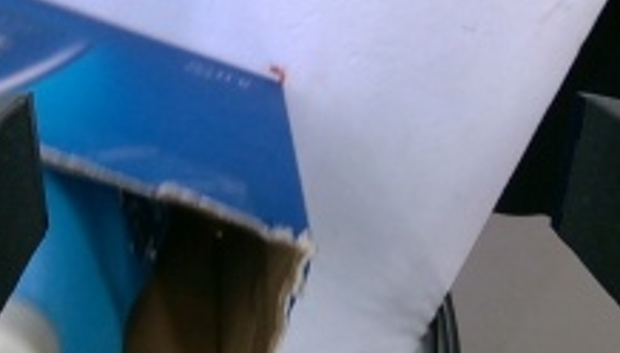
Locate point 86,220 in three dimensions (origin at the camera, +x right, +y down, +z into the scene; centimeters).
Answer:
(-6.5, 1.3, 17.7)

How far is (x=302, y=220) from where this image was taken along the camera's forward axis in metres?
0.185

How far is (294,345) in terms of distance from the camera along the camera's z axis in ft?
1.297

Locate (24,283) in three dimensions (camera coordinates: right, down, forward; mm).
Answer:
(-76, 28, 159)

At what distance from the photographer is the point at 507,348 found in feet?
4.039

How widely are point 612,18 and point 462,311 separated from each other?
0.858m

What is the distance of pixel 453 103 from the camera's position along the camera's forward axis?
34.2 centimetres

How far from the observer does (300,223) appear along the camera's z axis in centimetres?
18.2

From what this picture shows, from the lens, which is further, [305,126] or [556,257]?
[556,257]

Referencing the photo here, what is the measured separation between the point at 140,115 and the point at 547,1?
0.227 meters

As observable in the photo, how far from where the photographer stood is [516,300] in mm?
1187

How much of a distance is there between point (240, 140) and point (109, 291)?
0.230 feet

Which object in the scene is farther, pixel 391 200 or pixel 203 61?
pixel 391 200

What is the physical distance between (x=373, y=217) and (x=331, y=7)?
12.4 cm

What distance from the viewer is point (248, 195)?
0.605 feet

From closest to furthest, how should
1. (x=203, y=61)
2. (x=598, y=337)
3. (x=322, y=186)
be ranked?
(x=203, y=61)
(x=322, y=186)
(x=598, y=337)

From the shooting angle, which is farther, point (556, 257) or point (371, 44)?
point (556, 257)

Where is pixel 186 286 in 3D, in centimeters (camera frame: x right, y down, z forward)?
(-5.9, 5.1, 29.1)

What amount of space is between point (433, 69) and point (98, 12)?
17.8 cm

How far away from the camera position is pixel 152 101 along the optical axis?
223 mm

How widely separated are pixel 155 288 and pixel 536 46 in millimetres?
230

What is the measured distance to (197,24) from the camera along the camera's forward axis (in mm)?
308

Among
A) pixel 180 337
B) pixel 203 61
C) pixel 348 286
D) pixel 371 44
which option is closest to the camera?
pixel 180 337
